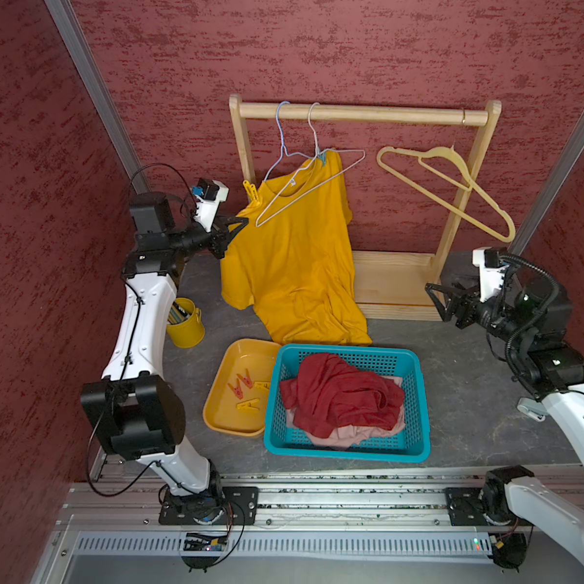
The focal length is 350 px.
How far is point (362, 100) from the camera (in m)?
0.849
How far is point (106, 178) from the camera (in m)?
0.893
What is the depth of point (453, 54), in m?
0.782
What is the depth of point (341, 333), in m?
1.011
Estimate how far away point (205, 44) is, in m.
0.768
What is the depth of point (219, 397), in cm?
89.4
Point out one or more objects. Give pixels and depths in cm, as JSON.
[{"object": "pink printed t-shirt", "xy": [348, 436], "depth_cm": 80.3}, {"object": "dark red t-shirt", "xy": [327, 396], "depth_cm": 76.5}, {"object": "yellow clothespin on pink shirt", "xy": [247, 404], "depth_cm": 88.5}, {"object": "pink clothespin on red shirt", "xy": [247, 380], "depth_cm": 92.4}, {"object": "yellow plastic tray", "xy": [236, 404], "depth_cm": 88.1}, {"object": "teal plastic basket", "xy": [407, 444], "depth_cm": 82.5}]
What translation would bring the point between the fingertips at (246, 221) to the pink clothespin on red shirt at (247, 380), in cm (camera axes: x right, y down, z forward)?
-3.6, 38.6, 16.7
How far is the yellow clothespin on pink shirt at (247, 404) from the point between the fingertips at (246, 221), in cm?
45.4
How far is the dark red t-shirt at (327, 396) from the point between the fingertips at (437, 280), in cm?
33.9
